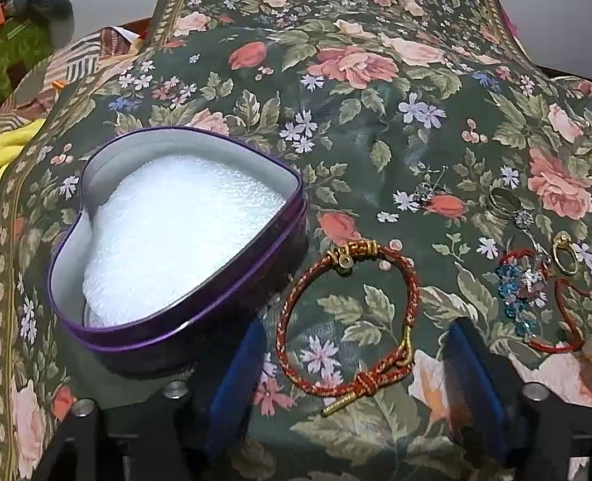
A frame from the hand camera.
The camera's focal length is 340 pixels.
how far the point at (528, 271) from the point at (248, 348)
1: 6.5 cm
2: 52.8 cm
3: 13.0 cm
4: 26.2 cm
3
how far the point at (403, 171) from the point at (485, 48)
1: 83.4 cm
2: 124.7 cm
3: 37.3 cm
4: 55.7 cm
4
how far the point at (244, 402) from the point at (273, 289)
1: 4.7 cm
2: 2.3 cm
1
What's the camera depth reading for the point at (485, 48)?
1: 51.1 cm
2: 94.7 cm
1
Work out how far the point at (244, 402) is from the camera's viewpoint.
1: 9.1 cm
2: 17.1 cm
1
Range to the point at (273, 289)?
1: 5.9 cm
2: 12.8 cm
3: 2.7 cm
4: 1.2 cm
2
